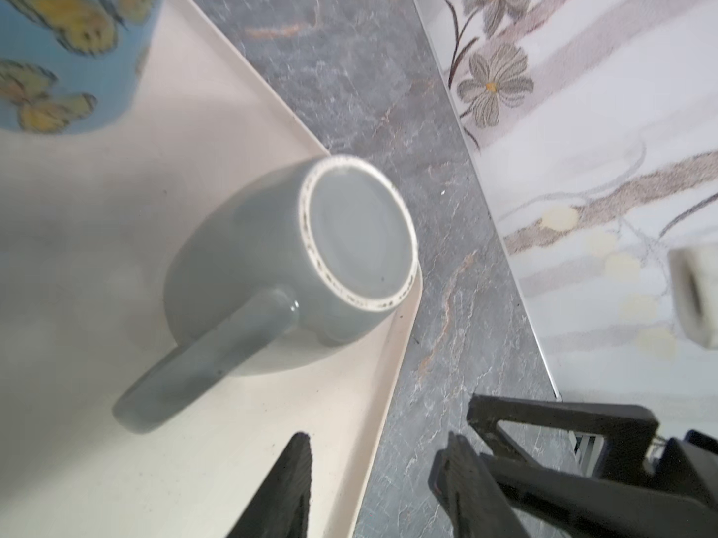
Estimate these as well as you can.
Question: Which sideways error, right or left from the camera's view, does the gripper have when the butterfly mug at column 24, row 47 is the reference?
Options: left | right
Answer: right

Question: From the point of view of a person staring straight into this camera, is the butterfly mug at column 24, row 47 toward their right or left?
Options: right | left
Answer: right

